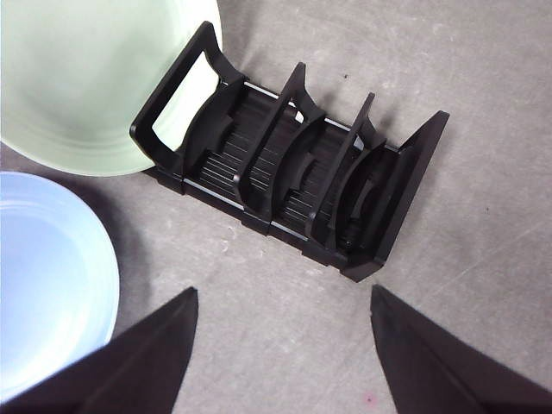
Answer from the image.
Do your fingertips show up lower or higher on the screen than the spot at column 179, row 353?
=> higher
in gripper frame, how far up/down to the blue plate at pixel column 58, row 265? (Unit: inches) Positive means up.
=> -3.1
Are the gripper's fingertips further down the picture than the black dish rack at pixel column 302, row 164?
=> yes
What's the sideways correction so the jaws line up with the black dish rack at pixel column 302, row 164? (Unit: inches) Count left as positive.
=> -0.6
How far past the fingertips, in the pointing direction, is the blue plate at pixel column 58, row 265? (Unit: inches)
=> 6.3
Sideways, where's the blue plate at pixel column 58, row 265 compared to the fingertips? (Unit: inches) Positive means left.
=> +6.8
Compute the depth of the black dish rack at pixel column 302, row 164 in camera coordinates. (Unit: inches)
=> 12.7
